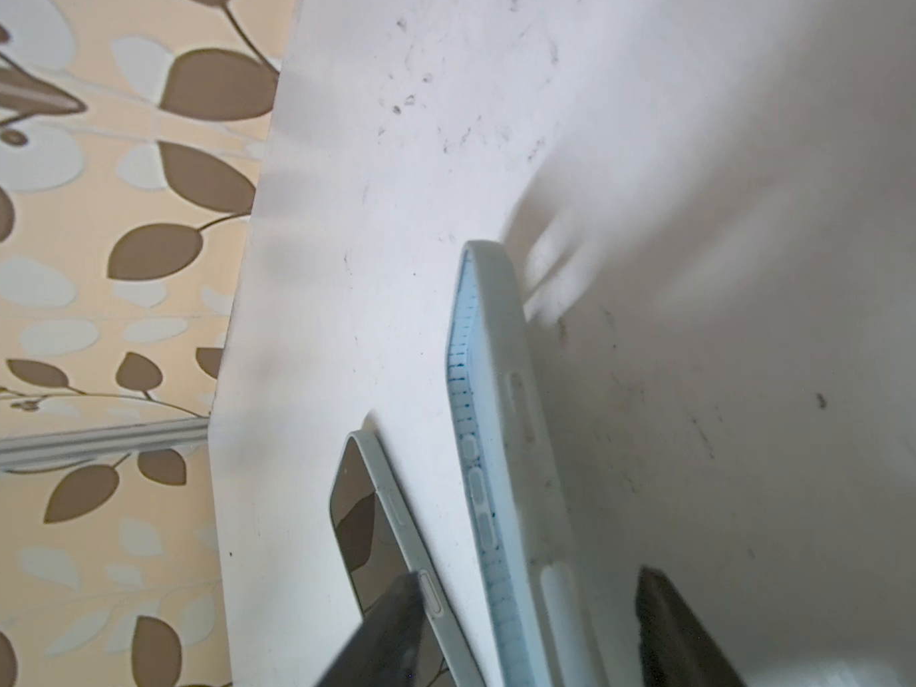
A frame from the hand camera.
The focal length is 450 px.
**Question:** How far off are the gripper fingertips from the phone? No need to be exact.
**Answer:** About 159 mm

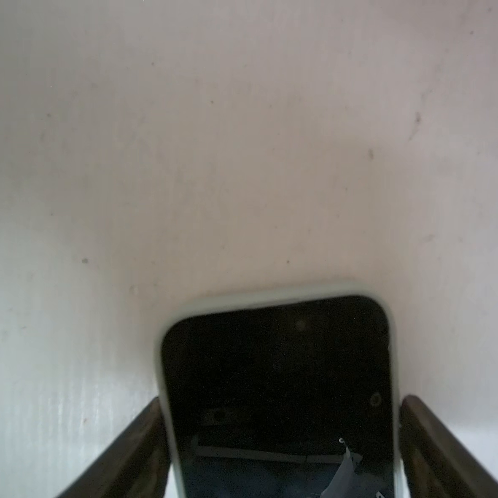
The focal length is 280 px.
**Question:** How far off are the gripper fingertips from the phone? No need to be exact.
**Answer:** About 11 mm

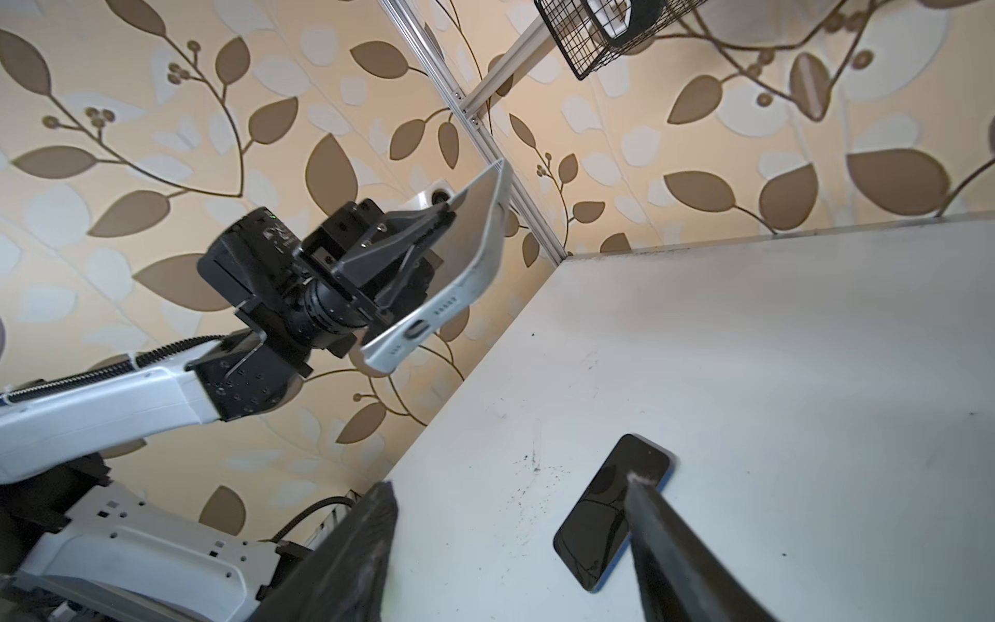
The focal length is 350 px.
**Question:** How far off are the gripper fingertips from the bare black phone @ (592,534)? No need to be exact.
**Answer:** About 329 mm

